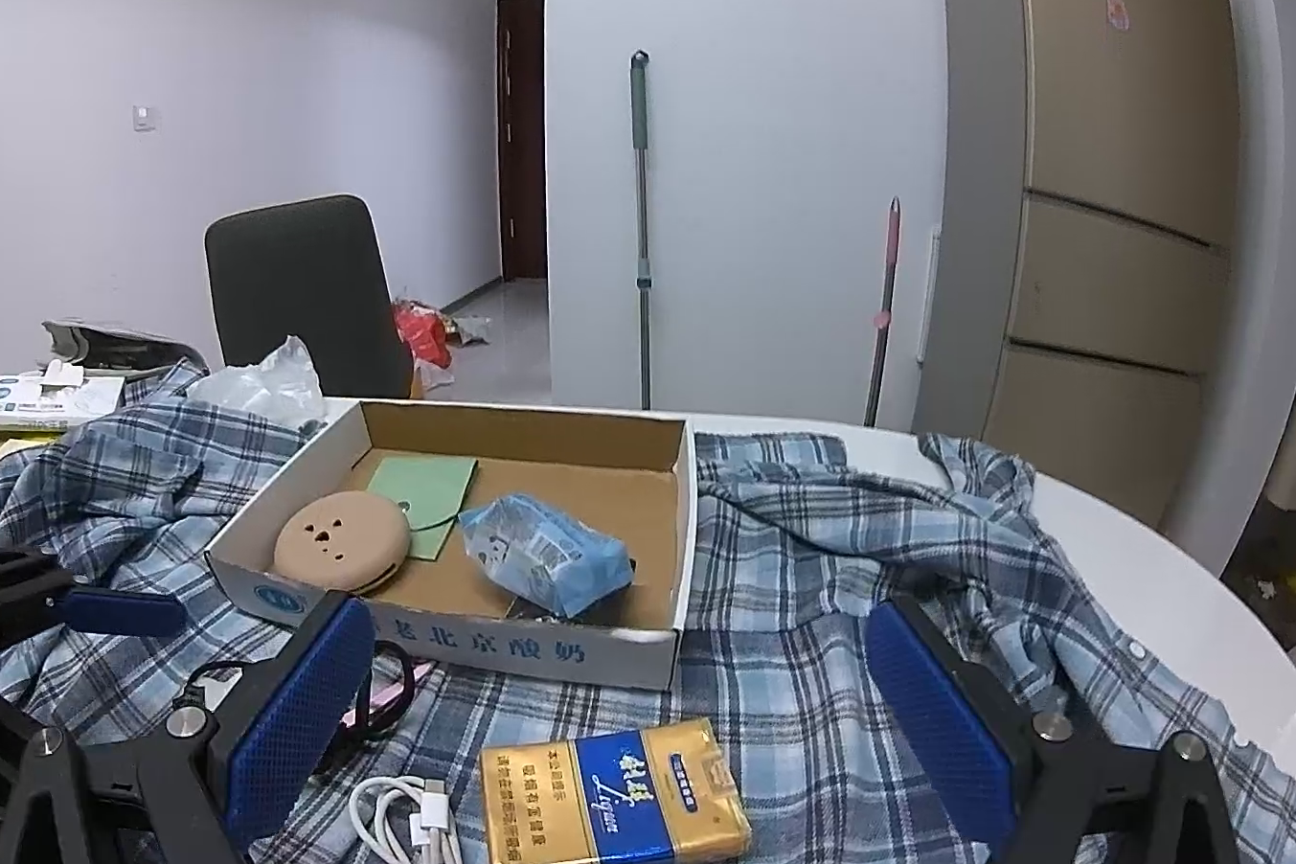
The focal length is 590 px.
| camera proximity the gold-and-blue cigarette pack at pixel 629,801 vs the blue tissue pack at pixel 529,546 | gold-and-blue cigarette pack |
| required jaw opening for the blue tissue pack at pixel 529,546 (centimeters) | 4 |
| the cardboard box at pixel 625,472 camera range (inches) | 16 |
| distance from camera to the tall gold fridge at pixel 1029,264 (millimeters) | 743 |
